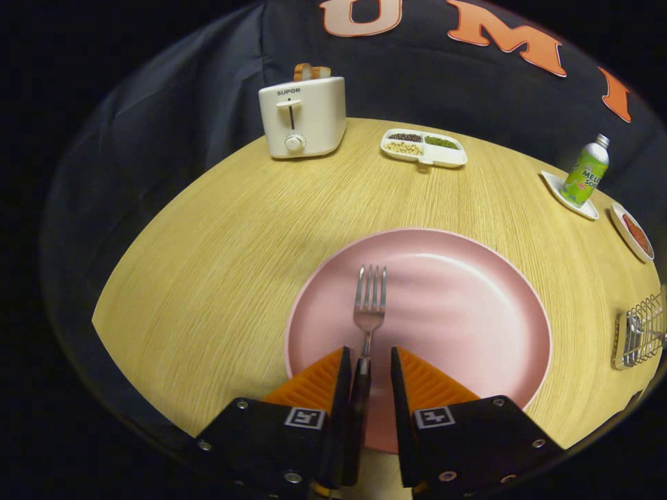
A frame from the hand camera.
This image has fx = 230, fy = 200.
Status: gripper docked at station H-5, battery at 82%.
Operator: Is the silver fork @ x=369, y=298 less than 4in out from the lens? (yes/no)
Robot: No.
Operator: What's the camera depth reading for the spot at x=503, y=126 in inches? Use a full sentence.
Robot: Seen from the camera, the spot at x=503, y=126 lies at a depth of 16.9in.
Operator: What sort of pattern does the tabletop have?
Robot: It has a light wood-grain pattern of fine streaks.
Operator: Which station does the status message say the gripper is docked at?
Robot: The gripper is docked at station H-5.
Operator: Which of the white toaster @ x=303, y=117 and the spot at x=358, y=287 is at the greater distance from the camera? Use a full sentence.
Robot: Between the white toaster @ x=303, y=117 and the spot at x=358, y=287, the more distant from the lens is the white toaster @ x=303, y=117.
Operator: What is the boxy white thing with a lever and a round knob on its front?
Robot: It's a toaster, with what looks like bread sticking out of the top.
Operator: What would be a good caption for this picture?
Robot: A robot gripper lines up with a fork on a plate, with a toaster and snacks waiting across the table.
